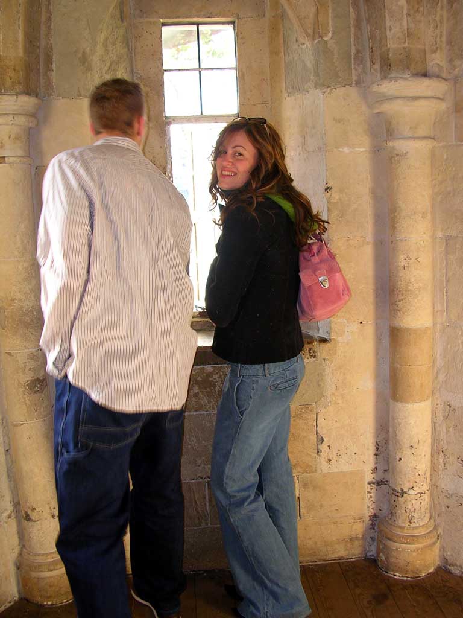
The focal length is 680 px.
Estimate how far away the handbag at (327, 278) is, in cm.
227.0
